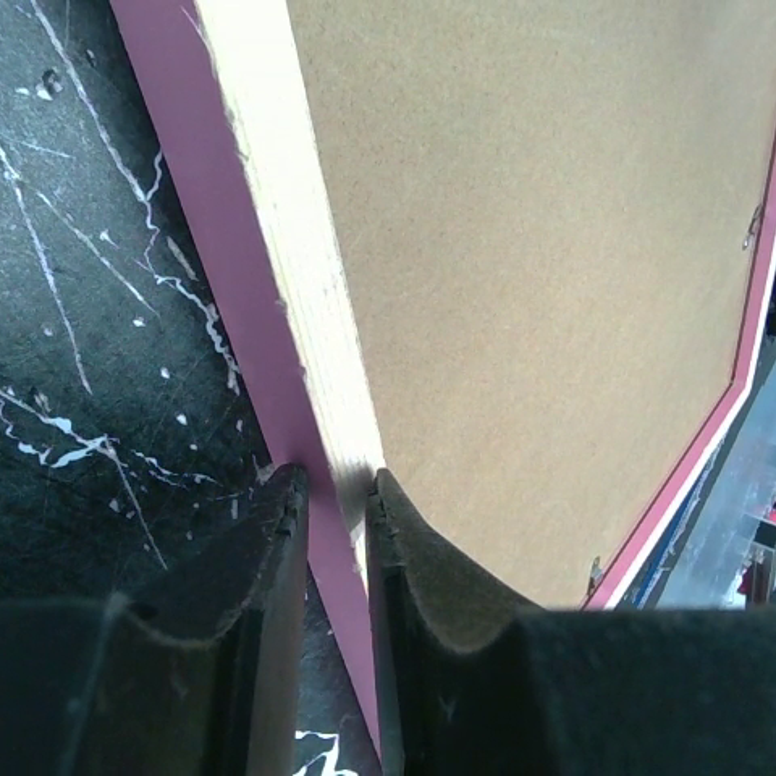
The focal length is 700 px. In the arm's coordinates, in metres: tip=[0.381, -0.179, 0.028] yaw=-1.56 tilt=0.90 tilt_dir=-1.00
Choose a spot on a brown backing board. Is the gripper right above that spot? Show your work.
Brown backing board: at (544, 130)
Going straight down, the gripper lands at: (299, 460)
Gap right in the image: about 0.086 m
Gap up in the image: about 0.064 m
Image right, in the arm's axes = (cos(yaw), sin(yaw)) = (cos(-1.56), sin(-1.56)) = (0.011, -1.000)
Image up, in the arm's axes = (-sin(yaw), cos(yaw)) = (1.000, 0.011)
Move = gap right * image right + gap up * image up = 0.086 * (0.011, -1.000) + 0.064 * (1.000, 0.011) = (0.065, -0.085) m
New position = tip + move = (0.381, -0.179) + (0.065, -0.085) = (0.446, -0.264) m
Distance to move = sqrt(0.065^2 + (-0.085)^2) = 0.107 m
Lined up (within 0.02 m)? 0.107 >= 0.02, so no
